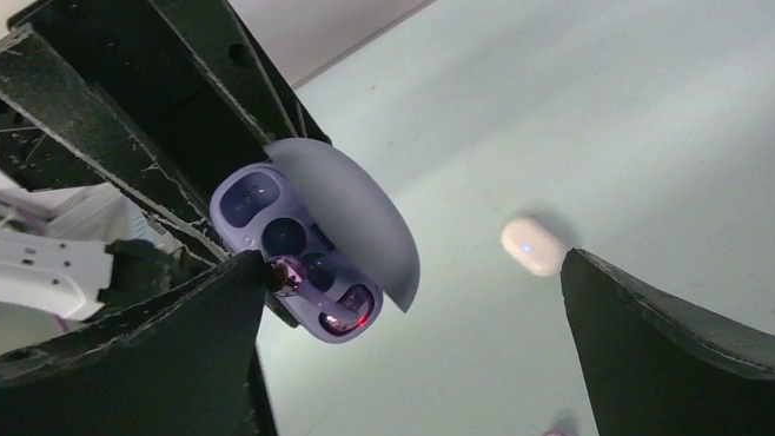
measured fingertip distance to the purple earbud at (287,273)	4 centimeters
